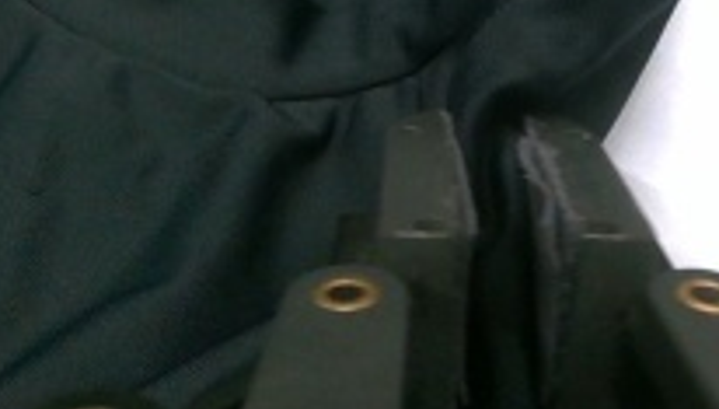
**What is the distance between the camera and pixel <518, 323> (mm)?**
Close to 90 millimeters.

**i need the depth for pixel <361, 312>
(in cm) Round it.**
Looks like 7 centimeters.

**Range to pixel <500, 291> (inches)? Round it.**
Approximately 4 inches.

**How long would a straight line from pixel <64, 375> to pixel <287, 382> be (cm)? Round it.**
Estimated: 6 centimeters.

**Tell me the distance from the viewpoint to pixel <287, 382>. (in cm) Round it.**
It's roughly 6 centimeters from the lens.

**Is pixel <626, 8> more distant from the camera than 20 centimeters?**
no

